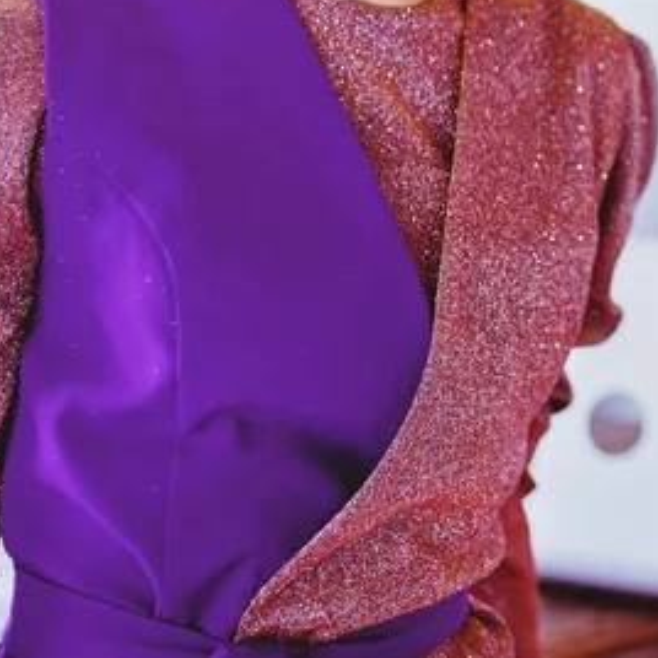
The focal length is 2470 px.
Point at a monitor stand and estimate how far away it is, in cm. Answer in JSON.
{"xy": [637, 455], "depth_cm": 223.0}
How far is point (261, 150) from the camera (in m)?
1.70
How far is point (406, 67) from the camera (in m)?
1.80
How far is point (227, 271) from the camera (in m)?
1.68
